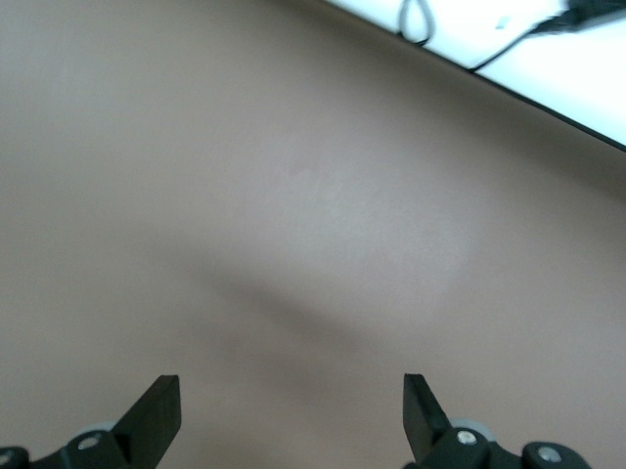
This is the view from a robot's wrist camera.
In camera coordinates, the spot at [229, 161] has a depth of 48.0 centimeters.
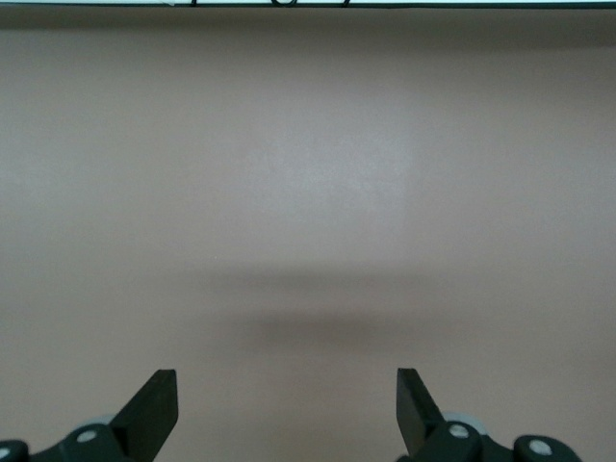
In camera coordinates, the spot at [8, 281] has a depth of 56.7 centimeters.
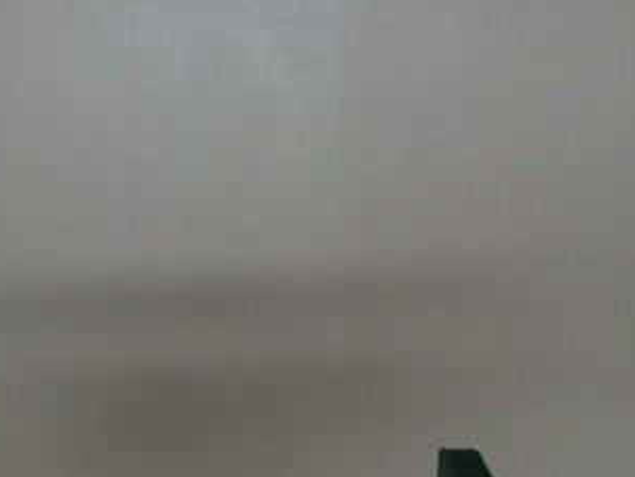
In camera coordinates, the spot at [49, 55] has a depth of 56.3 centimeters.
